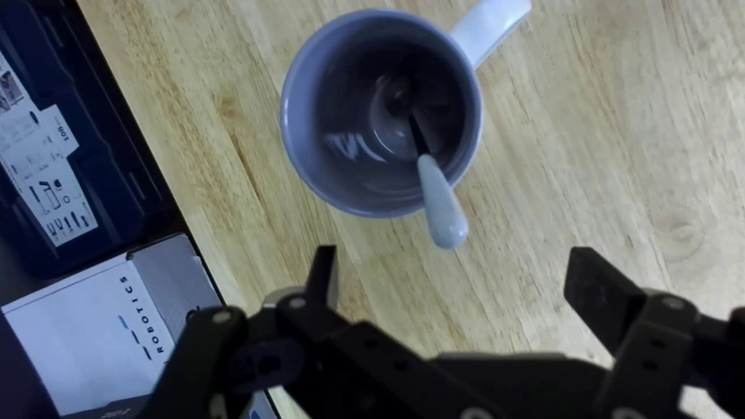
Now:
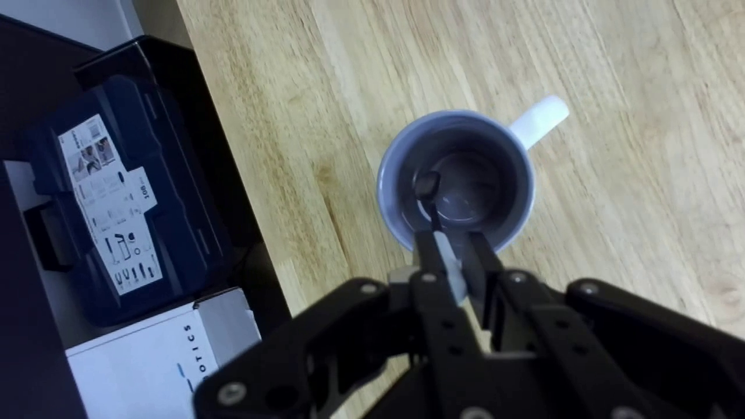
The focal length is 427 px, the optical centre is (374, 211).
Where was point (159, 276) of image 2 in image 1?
[94, 224]
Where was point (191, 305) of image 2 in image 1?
[124, 256]
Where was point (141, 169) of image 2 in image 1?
[54, 107]
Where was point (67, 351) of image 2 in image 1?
[4, 308]
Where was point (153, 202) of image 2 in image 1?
[75, 145]
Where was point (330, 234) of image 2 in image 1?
[242, 178]
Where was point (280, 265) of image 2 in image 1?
[190, 214]
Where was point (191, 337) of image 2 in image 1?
[129, 289]
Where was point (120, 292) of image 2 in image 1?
[55, 243]
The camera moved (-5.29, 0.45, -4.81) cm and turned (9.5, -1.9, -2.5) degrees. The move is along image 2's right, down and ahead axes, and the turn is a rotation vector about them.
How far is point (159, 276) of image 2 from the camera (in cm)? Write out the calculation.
Same point in image 1: (94, 224)
Lens distortion: small
Without the rotation = (94, 224) rotated by (-9.5, 1.9, 2.5) degrees = (108, 283)
Shift in x = 108 - 159 = -51 px
Pixels from centre = 108 - 374 = -266 px
Depth = (focal length * move right - pixels from centre * move ahead) / shift = (427 * (-5.29) - (-266) * (-4.81)) / (-51) = (-2258.83 - 1279.46) / (-51) = -3538.29 / (-51) = 69.4 cm
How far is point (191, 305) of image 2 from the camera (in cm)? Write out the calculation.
Same point in image 1: (124, 256)
Lens distortion: small
Without the rotation = (124, 256) rotated by (-9.5, 1.9, 2.5) degrees = (132, 317)
Shift in x = 132 - 191 = -59 px
Pixels from centre = 132 - 374 = -242 px
Depth = (focal length * move right - pixels from centre * move ahead) / shift = (427 * (-5.29) - (-242) * (-4.81)) / (-59) = (-2258.83 - 1164.02) / (-59) = -3422.85 / (-59) = 58.0 cm
